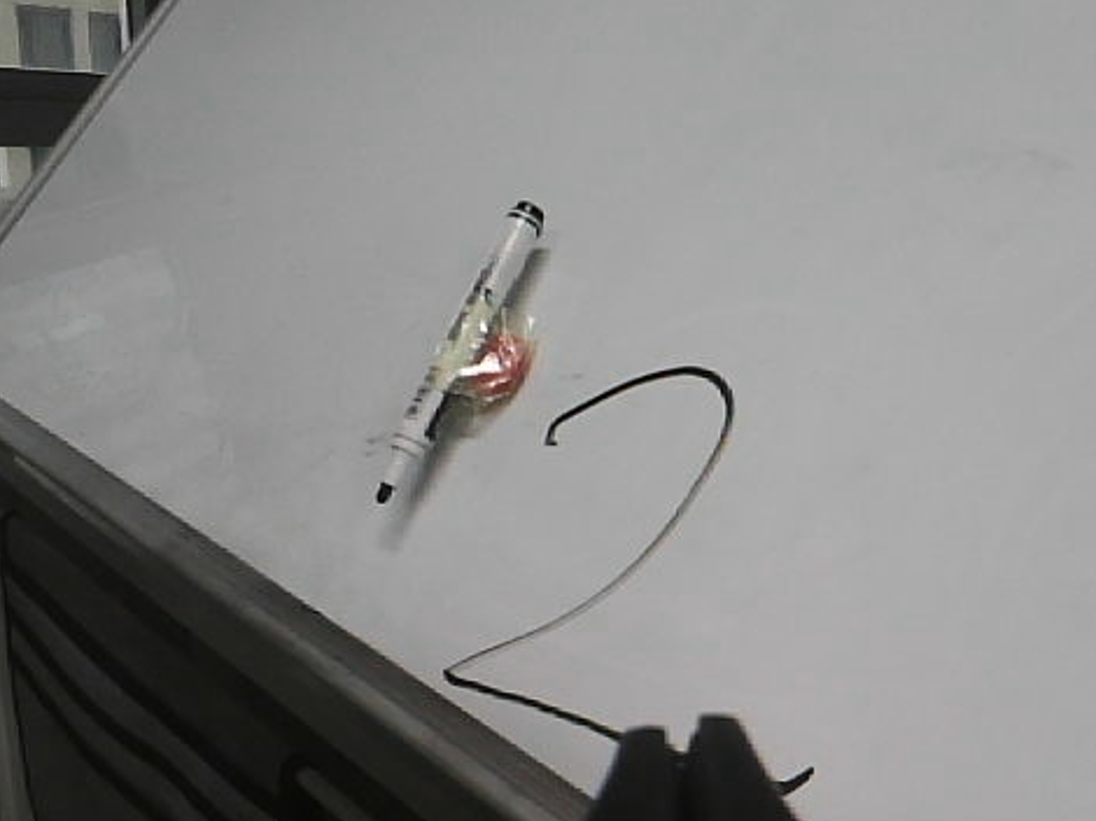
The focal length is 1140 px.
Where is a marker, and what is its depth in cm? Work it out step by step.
Location: (483, 304)
Opposite edges: (380, 503), (535, 205)
Size in pixels = sqrt((535 - 380)^2 + (503 - 205)^2) = 336 px
Actual size ≈ 13.7 cm
Depth = focal length * actual size / size in pixels = 1140 * 13.7 / 336 = 46.5 cm
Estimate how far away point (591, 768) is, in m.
0.364
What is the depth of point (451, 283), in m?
0.508
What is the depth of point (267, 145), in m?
0.642
